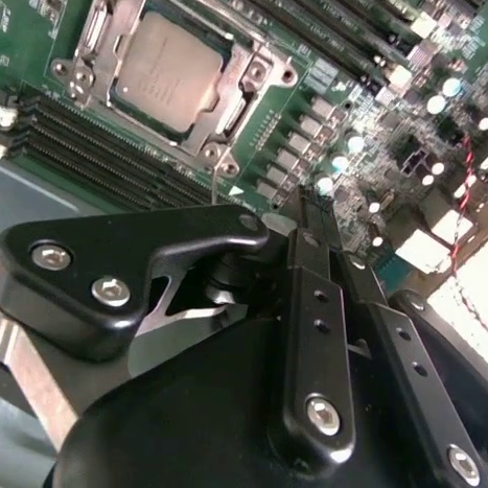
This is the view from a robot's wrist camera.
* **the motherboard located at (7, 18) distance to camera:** 19 cm
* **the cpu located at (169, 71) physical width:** 4 cm
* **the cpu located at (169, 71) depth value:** 19 cm
